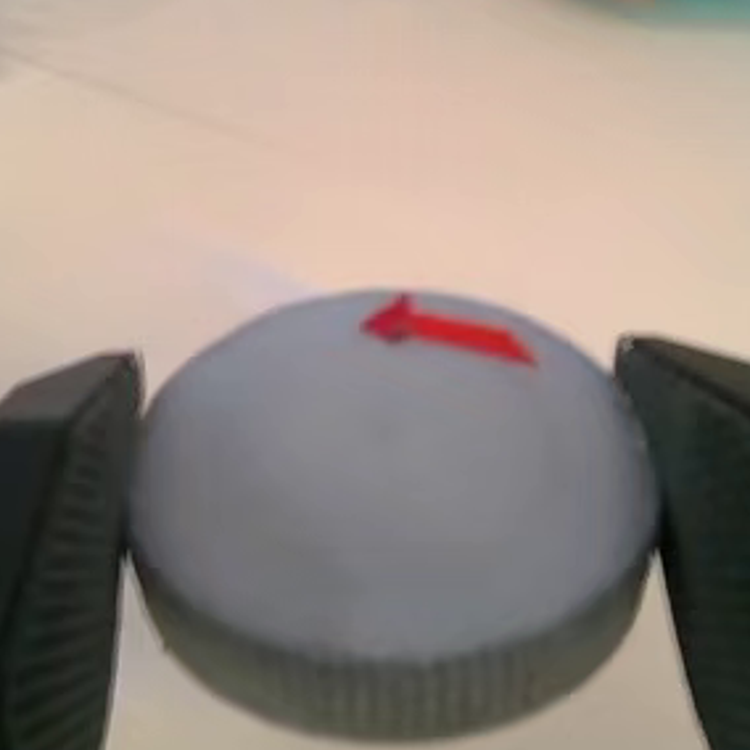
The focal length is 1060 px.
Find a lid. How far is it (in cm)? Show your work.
Position in the image: (389, 503)
Edges: (132, 486), (654, 547)
Apparent span = √((654 - 132)² + (547 - 486)²) = 526 px
Real span ≈ 4.3 cm
Distance from the camera = focal length · real span / apparent span = 1060 · 4.3 / 526 = 8.7 cm
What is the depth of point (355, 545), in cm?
8.0
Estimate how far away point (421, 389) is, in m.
0.093
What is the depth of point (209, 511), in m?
0.085
